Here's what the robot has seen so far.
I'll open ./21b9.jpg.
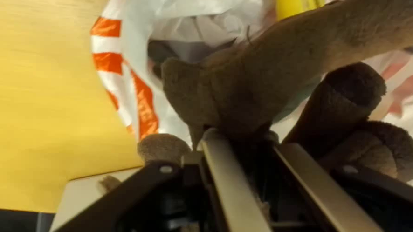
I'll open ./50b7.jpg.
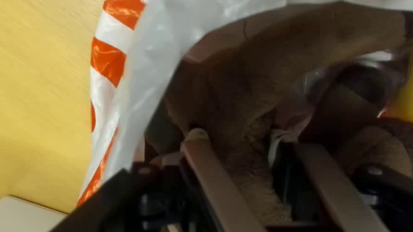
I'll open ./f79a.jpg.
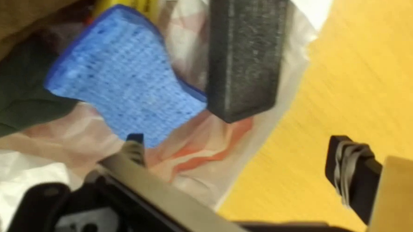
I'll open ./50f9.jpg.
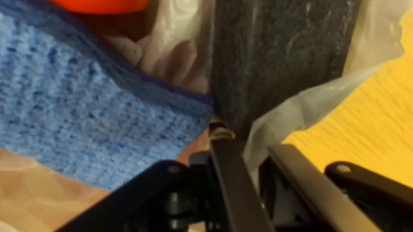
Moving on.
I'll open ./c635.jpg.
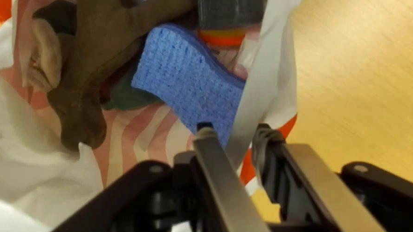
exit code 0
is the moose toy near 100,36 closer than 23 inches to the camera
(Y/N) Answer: Y
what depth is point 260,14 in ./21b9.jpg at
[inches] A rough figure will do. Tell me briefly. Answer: 13 inches.
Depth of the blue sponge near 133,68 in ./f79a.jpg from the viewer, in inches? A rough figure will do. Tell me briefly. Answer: 8 inches or so.
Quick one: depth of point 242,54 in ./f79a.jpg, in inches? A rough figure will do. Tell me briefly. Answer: I'd say 9 inches.
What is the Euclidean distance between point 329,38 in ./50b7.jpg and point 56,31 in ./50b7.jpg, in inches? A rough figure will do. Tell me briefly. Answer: The distance is about 9 inches.
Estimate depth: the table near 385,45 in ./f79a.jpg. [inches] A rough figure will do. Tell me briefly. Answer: Looks like 12 inches.
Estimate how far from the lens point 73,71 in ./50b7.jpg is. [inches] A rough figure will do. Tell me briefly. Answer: Close to 12 inches.
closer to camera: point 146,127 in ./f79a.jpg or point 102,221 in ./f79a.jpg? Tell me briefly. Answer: It looks like point 102,221 in ./f79a.jpg is nearer.
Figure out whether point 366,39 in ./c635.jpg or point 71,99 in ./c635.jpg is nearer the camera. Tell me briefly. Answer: That's point 71,99 in ./c635.jpg.
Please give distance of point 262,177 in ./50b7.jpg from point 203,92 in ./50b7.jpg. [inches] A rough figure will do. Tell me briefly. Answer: Best guess: 2 inches.
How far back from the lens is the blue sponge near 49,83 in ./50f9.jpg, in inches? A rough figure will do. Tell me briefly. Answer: Roughly 5 inches from the viewpoint.
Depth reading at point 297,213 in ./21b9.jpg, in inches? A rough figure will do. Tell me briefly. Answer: Roughly 5 inches.
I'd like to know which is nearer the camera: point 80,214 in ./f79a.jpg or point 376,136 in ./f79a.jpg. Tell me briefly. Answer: Point 80,214 in ./f79a.jpg is the nearer one.
